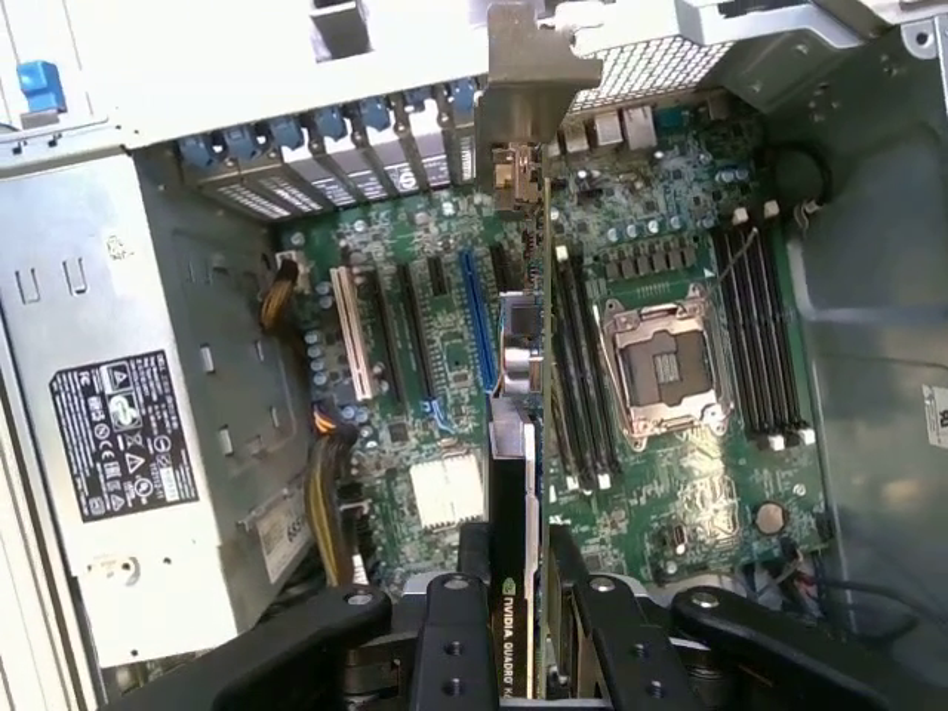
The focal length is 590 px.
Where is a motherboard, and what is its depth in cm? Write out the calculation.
Location: (683, 462)
Edges: (629, 112), (695, 574)
Apparent span = √((695 − 629)² + (574 − 112)²) = 467 px
Real span ≈ 30.1 cm
Distance = focal length × real span ÷ apparent span = 590 × 30.1 ÷ 467 = 38.0 cm
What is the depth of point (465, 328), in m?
0.38
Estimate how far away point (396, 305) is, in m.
0.38
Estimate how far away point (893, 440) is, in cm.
31.5
